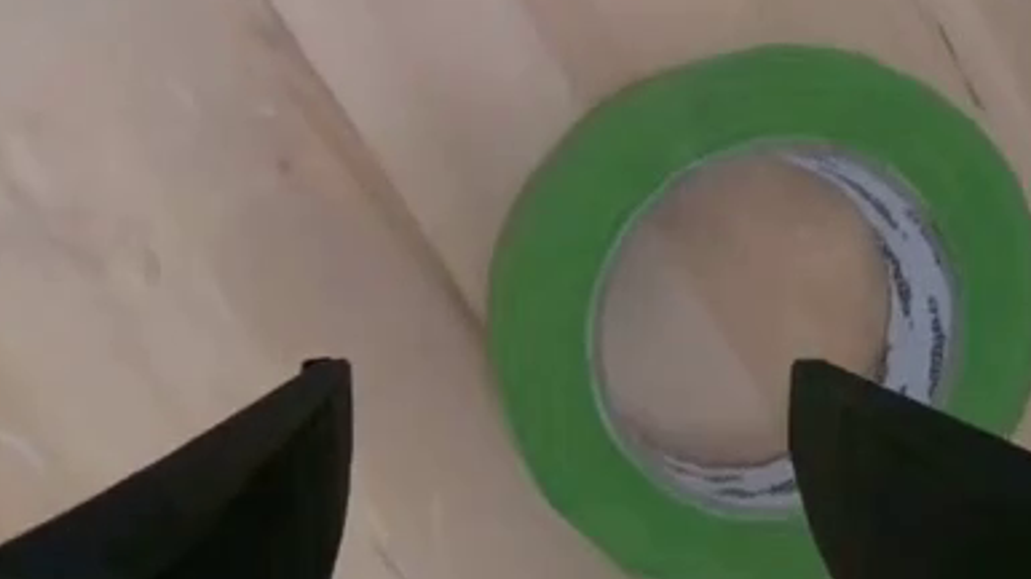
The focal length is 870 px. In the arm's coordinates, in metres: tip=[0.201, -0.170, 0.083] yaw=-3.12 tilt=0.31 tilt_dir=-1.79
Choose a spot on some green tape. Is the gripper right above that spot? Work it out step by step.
Green tape: at (697, 526)
Spot straight below the gripper: (520, 326)
Error right in the picture ≈ 0.042 m
Error up in the picture ≈ -0.047 m
Picture right, in the arm's axes = (cos(yaw), sin(yaw)) = (cos(-3.12), sin(-3.12)) = (-1.000, -0.022)
Picture up, in the arm's axes = (-sin(yaw), cos(yaw)) = (0.022, -1.000)
Move = error right * picture right + error up * picture up = 0.042 * (-1.000, -0.022) + (-0.047) * (0.022, -1.000) = (-0.043, 0.046) m
New position = tip + move = (0.201, -0.170) + (-0.043, 0.046) = (0.158, -0.124) m
Distance to move = sqrt((-0.043)^2 + 0.046^2) = 0.063 m
Lined up (within 0.02 m)? 0.063 >= 0.02, so no
